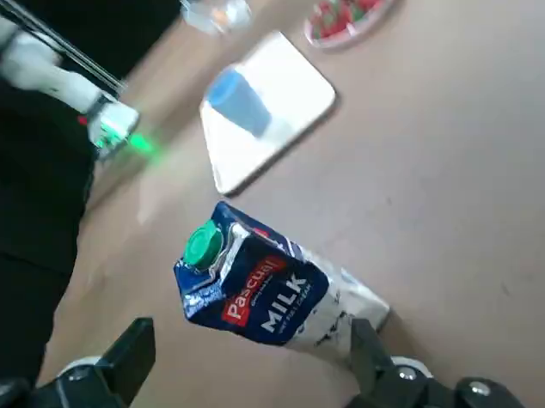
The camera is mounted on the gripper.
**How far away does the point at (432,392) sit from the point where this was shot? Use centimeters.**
About 9.1 centimeters.

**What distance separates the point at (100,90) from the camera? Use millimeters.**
It's roughly 1141 millimeters from the lens.

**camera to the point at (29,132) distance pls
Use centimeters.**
107.4 centimeters from the camera.

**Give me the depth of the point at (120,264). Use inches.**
29.0 inches.

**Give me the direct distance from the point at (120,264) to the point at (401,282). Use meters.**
That's roughly 0.621 meters.

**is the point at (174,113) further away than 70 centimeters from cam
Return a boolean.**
True

